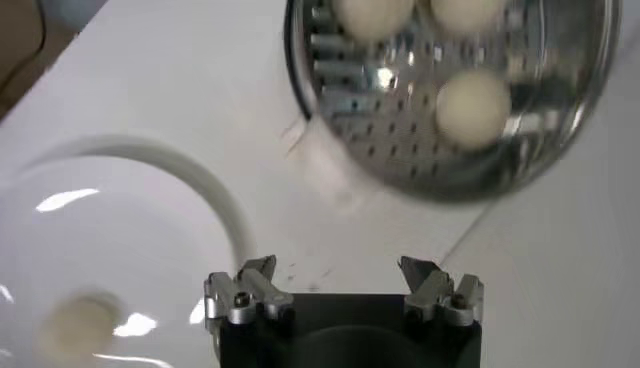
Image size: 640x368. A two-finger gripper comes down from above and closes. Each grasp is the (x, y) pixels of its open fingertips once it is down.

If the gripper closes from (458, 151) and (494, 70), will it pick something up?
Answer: Yes

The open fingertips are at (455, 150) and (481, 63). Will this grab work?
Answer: Yes

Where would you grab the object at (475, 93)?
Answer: [[457, 151], [481, 64]]

